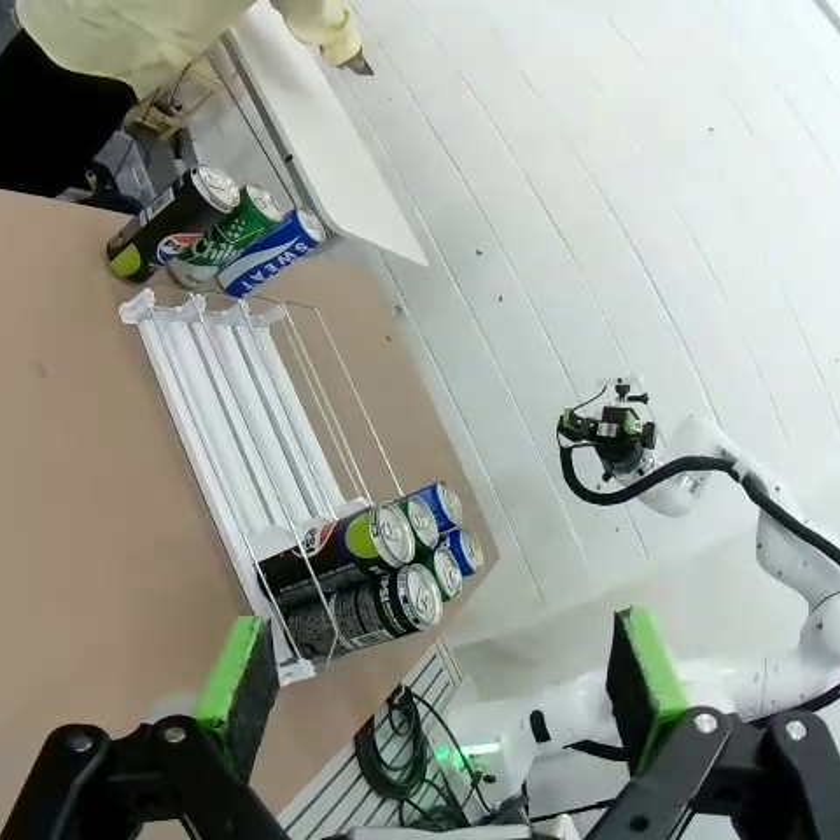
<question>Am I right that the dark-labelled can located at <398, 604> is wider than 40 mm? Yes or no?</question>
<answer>yes</answer>
